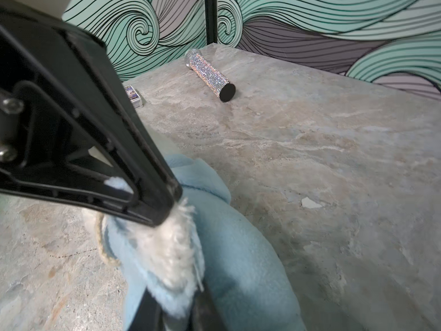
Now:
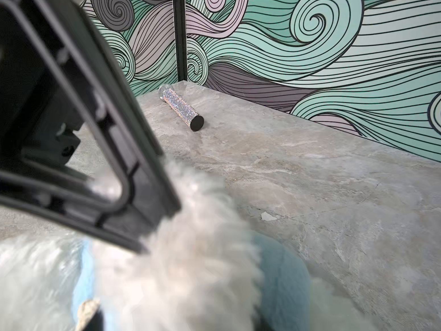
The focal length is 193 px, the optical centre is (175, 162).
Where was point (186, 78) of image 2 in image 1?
[216, 40]
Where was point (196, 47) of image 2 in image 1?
[228, 1]
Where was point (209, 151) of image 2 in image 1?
[241, 125]
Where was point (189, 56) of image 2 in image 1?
[220, 13]
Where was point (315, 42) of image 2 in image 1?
out of view
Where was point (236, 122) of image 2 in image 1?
[274, 89]
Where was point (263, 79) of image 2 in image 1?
[312, 33]
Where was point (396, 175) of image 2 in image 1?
out of view
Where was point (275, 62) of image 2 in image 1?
[330, 8]
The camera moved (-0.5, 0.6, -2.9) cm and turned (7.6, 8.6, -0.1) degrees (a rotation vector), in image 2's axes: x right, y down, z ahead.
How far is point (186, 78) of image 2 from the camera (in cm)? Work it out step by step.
Same point in image 1: (216, 40)
Lens distortion: small, but non-square pixels can throw off triangulation
Depth ≈ 79.7 cm
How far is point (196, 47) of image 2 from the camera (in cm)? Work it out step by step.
Same point in image 1: (228, 1)
Lens distortion: small, but non-square pixels can throw off triangulation
Depth ≈ 70.6 cm
